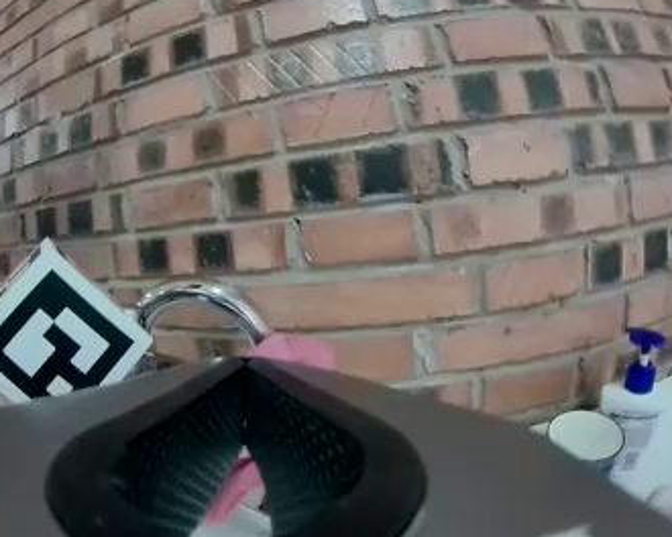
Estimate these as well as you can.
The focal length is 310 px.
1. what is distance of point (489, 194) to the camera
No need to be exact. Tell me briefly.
From the viewpoint of this photo, point (489, 194) is 0.30 m away.
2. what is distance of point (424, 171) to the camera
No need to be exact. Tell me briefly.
From the viewpoint of this photo, point (424, 171) is 0.29 m away.
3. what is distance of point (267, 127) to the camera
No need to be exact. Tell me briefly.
From the viewpoint of this photo, point (267, 127) is 0.29 m away.
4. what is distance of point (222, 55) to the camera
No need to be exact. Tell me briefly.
From the viewpoint of this photo, point (222, 55) is 0.27 m away.
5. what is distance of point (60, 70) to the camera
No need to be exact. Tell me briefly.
From the viewpoint of this photo, point (60, 70) is 0.26 m away.
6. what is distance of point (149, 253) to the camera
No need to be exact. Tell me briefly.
From the viewpoint of this photo, point (149, 253) is 0.32 m away.
